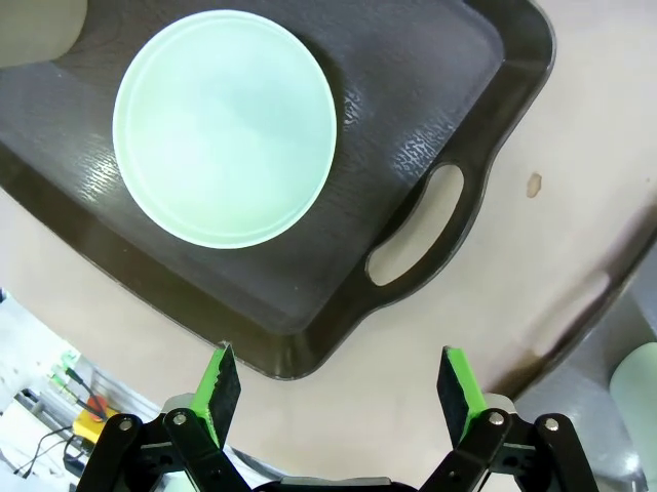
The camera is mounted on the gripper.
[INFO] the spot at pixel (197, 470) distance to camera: 3.0 inches
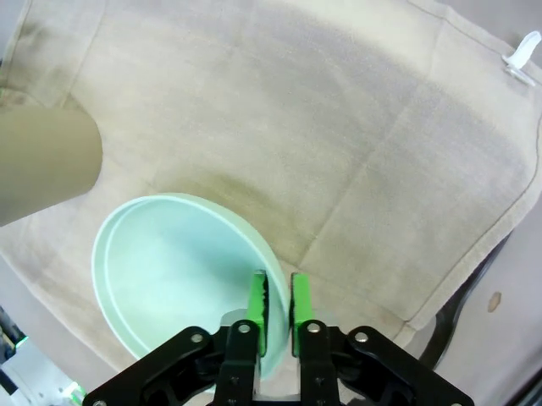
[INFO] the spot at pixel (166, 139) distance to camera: 7.2 inches
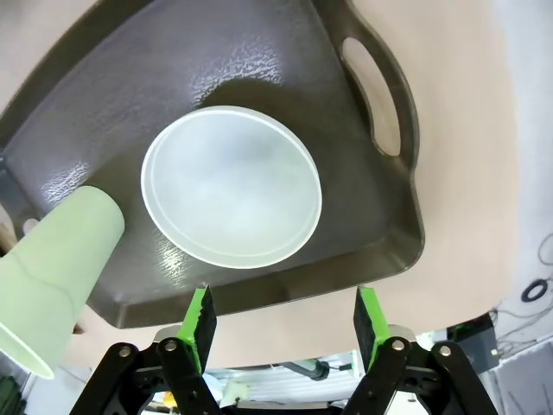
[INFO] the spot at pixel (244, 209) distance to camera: 9.5 inches
